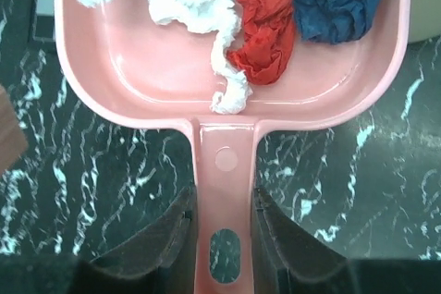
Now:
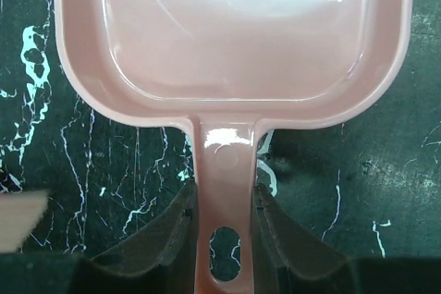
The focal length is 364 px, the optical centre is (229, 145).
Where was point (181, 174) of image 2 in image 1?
out of view
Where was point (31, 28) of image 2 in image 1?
hidden
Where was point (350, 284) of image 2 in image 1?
on the gripper
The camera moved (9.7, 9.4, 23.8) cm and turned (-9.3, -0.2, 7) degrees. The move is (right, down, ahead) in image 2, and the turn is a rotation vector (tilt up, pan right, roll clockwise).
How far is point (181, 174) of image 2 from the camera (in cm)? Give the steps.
In image 1: out of view, so can't triangulate
Estimated depth ~ 25.3 cm
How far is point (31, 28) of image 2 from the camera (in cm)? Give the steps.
In image 1: hidden, so can't triangulate
Estimated depth ~ 26.0 cm
